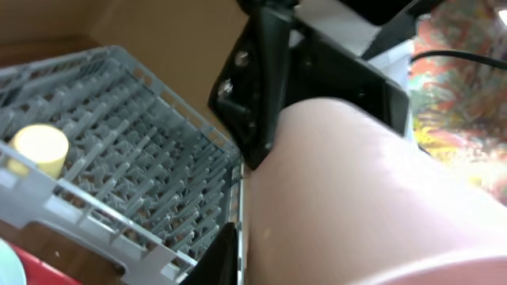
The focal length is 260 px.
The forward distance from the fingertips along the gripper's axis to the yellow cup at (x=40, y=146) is 21.9 centimetres.
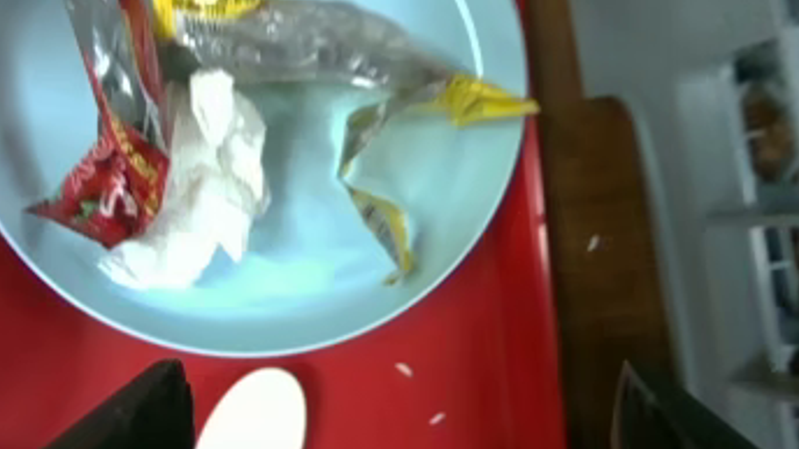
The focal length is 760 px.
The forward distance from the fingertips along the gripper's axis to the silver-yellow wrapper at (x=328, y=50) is 14.0 centimetres.
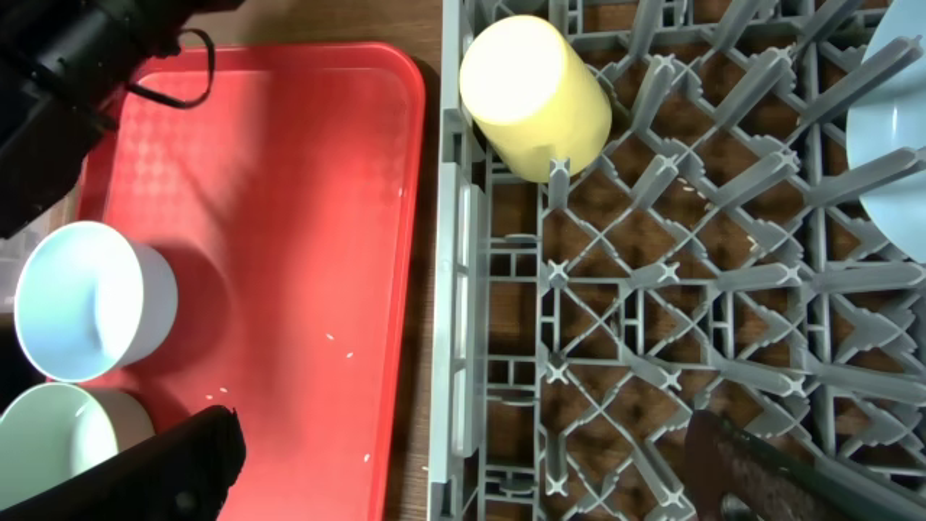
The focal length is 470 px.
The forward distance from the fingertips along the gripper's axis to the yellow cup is 17.5 centimetres.
